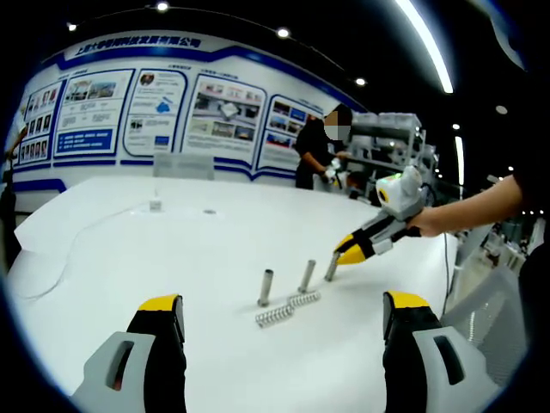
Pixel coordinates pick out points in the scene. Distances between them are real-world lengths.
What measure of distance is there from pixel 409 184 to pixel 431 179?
11.418 ft

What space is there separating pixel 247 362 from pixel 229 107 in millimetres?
2345

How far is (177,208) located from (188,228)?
14.9 cm

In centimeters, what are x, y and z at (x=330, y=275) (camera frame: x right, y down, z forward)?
(9.2, 12.0, 31.2)

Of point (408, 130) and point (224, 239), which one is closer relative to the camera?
point (224, 239)

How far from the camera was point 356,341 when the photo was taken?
0.588 feet

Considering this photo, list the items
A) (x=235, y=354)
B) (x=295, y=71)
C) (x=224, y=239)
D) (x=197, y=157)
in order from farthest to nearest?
(x=295, y=71) → (x=197, y=157) → (x=224, y=239) → (x=235, y=354)

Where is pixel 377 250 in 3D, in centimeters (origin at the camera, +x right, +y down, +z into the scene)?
(15.6, 6.5, 25.9)

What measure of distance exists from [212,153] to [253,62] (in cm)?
136.6

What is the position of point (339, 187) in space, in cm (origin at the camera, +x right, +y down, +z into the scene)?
(55.9, -22.0, 164.9)

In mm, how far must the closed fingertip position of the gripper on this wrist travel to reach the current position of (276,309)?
122

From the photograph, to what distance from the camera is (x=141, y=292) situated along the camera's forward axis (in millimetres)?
177

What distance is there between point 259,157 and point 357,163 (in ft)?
5.587

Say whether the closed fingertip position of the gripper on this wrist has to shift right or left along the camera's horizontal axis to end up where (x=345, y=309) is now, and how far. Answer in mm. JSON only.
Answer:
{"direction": "right", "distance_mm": 97}

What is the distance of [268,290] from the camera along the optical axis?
22.2 cm

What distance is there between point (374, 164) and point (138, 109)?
308.8 centimetres

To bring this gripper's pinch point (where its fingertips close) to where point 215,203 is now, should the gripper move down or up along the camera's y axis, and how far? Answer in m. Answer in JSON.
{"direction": "up", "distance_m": 0.084}

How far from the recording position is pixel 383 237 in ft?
0.841

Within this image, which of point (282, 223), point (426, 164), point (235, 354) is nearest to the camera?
point (235, 354)

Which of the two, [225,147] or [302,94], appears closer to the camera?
[225,147]

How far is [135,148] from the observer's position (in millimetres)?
1501

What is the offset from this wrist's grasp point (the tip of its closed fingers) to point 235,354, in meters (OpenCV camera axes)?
(-0.052, 0.094, 0.029)

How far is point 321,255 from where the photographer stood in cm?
41.1

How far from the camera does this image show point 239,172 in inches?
90.49

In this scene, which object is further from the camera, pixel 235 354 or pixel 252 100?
pixel 252 100

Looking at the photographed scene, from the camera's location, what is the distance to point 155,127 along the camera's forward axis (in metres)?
1.550

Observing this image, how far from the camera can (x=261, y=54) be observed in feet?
5.930
